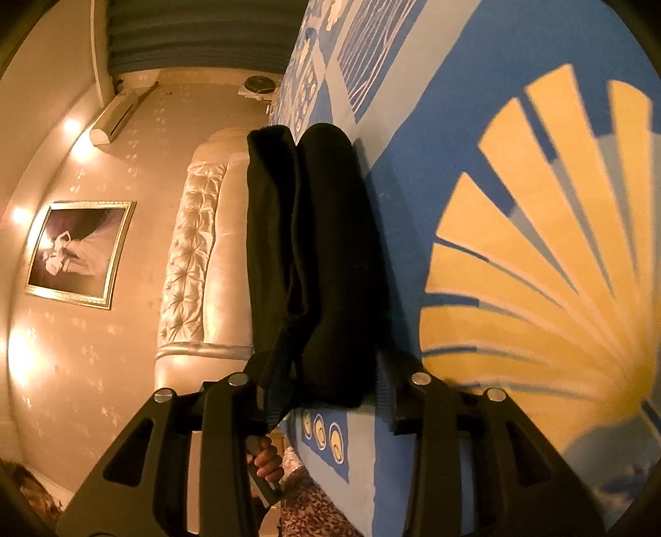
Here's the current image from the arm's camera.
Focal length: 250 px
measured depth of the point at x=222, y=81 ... 2.3 meters
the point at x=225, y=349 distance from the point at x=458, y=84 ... 1.3 meters
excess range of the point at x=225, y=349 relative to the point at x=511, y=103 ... 1.1 meters
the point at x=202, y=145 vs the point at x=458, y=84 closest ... the point at x=458, y=84
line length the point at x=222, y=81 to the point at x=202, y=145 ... 1.5 meters
